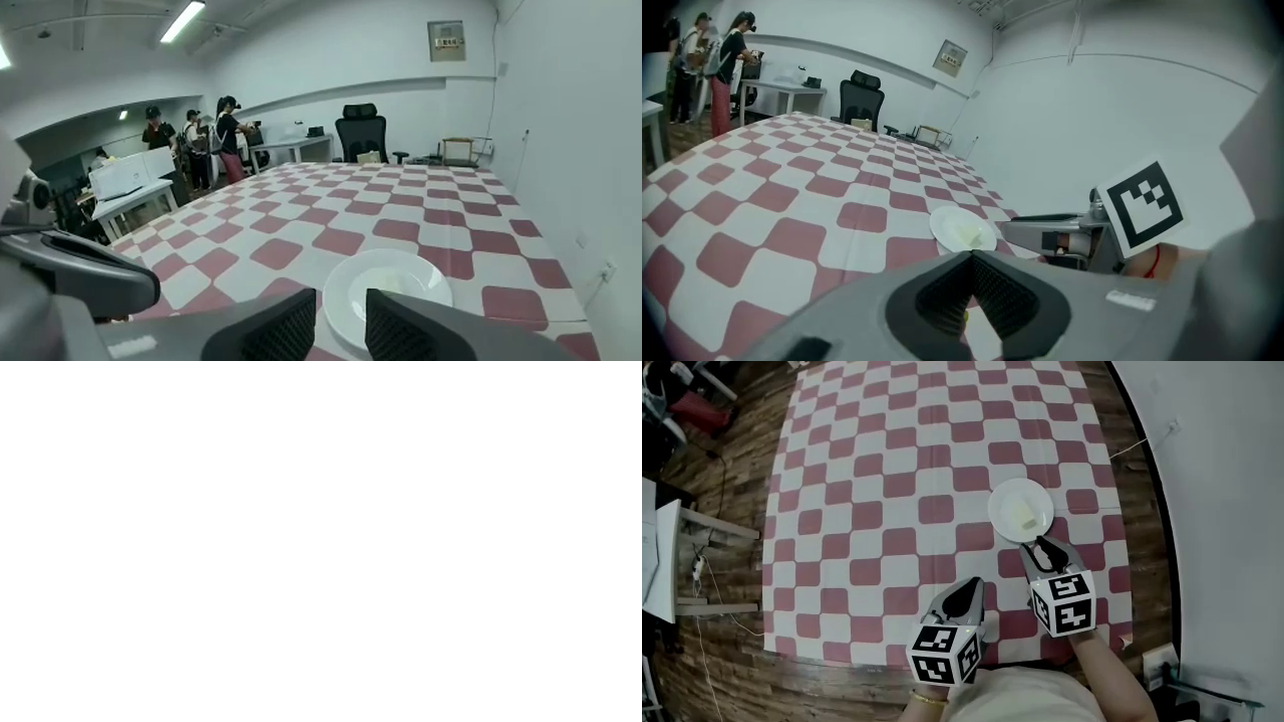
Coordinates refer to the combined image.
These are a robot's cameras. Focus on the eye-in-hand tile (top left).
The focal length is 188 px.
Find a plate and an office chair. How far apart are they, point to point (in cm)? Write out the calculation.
Plate: at (407, 284), depth: about 22.0 cm
Office chair: at (360, 132), depth: about 185.9 cm
Gap across the image: about 79.6 cm
Depth gap = 185.9 - 22.0 = 163.9 cm
Total distance = sqrt(gap across the image^2 + depth gap^2) = sqrt(79.6^2 + 163.9^2) = 182.2 cm
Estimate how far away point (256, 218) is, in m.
0.444
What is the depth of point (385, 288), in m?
0.221
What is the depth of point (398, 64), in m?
2.146
